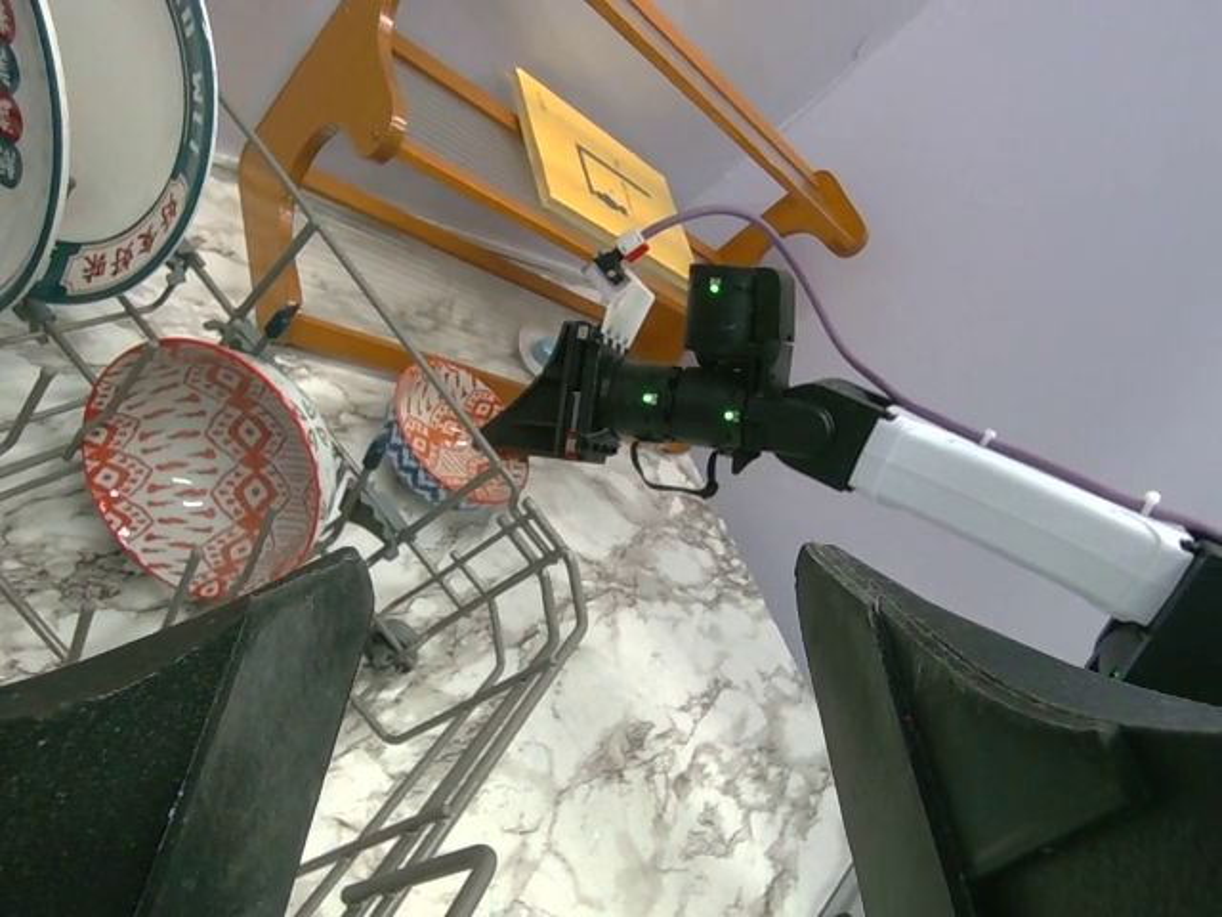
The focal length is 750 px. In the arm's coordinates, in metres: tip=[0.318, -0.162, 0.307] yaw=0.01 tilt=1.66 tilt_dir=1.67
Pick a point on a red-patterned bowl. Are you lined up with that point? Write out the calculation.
Red-patterned bowl: pixel (214, 444)
Where the gripper would land, going straight down: (66, 909)
Gap right in the picture ≈ -0.045 m (as if seen from straight overhead; perspective puts the point's pixel right of the landing spot)
Gap up in the picture ≈ 0.183 m
Picture right, in the arm's axes = (cos(yaw), sin(yaw)) = (cos(0.01), sin(0.01)) = (1.000, 0.010)
Picture up, in the arm's axes = (-sin(yaw), cos(yaw)) = (-0.010, 1.000)
Move = gap right × picture right + gap up × picture up = -0.045 × (1.000, 0.010) + 0.183 × (-0.010, 1.000) = (-0.047, 0.183) m
Target = tip + move = (0.318, -0.162) + (-0.047, 0.183) = (0.271, 0.021) m
Distance to move = √((-0.047)² + 0.183²) = 0.189 m
Lined up (within 0.02 m)? 0.189 ≥ 0.02, so no
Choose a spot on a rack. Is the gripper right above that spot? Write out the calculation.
Rack: pixel (493, 660)
Where the gripper would land, going straight down: (66, 909)
Gap right in the picture ≈ 0.182 m
Gap up in the picture ≈ 0.191 m
Picture right, in the arm's axes = (cos(yaw), sin(yaw)) = (cos(0.01), sin(0.01)) = (1.000, 0.010)
Picture up, in the arm's axes = (-sin(yaw), cos(yaw)) = (-0.010, 1.000)
Move = gap right × picture right + gap up × picture up = 0.182 × (1.000, 0.010) + 0.191 × (-0.010, 1.000) = (0.180, 0.193) m
Target = tip + move = (0.318, -0.162) + (0.180, 0.193) = (0.498, 0.031) m
Distance to move = √(0.180² + 0.193²) = 0.264 m
Lined up (within 0.02 m)? 0.264 ≥ 0.02, so no
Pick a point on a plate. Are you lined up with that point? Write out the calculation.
Plate: pixel (138, 56)
Where the gripper would land, going straight down: (66, 909)
Gap right in the picture ≈ -0.153 m (as if seen from straight overhead; perspective puts the point's pixel right of the landing spot)
Gap up in the picture ≈ 0.235 m
Picture right, in the arm's axes = (cos(yaw), sin(yaw)) = (cos(0.01), sin(0.01)) = (1.000, 0.010)
Picture up, in the arm's axes = (-sin(yaw), cos(yaw)) = (-0.010, 1.000)
Move = gap right × picture right + gap up × picture up = -0.153 × (1.000, 0.010) + 0.235 × (-0.010, 1.000) = (-0.155, 0.233) m
Target = tip + move = (0.318, -0.162) + (-0.155, 0.233) = (0.163, 0.071) m
Distance to move = √((-0.155)² + 0.233²) = 0.280 m
Lined up (within 0.02 m)? 0.280 ≥ 0.02, so no
